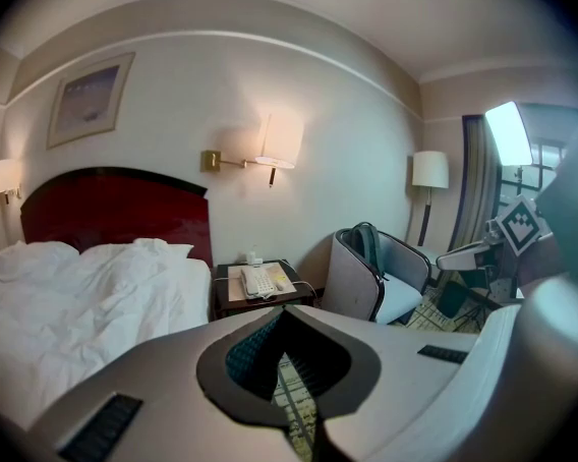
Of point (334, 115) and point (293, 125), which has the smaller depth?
point (293, 125)
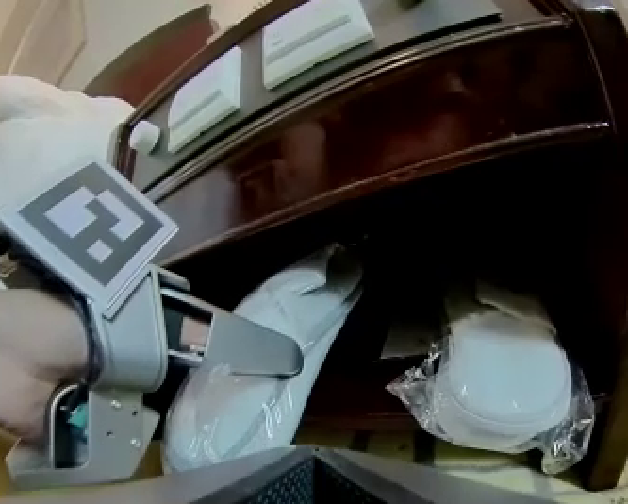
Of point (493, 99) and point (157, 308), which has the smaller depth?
point (157, 308)
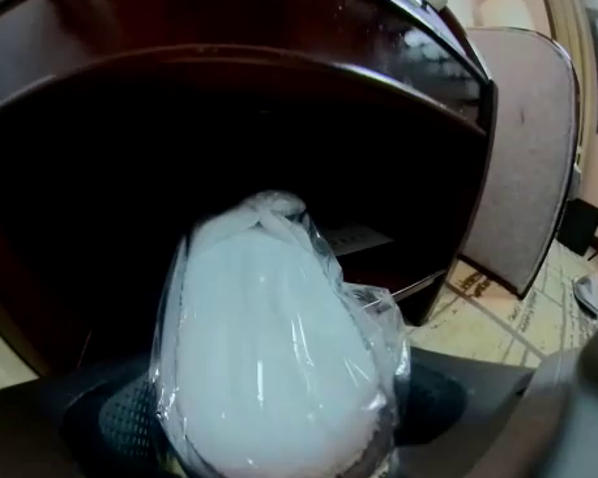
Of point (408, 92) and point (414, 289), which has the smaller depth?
point (408, 92)
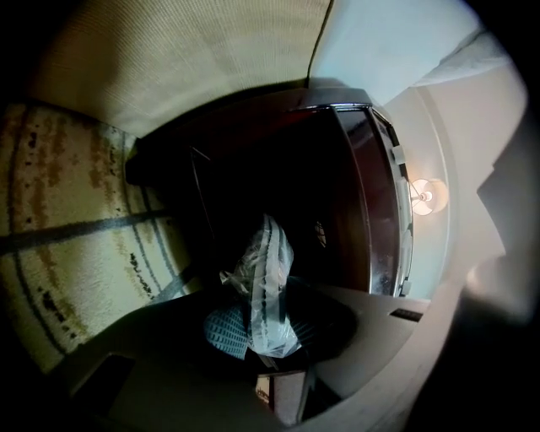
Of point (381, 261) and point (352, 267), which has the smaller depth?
point (381, 261)
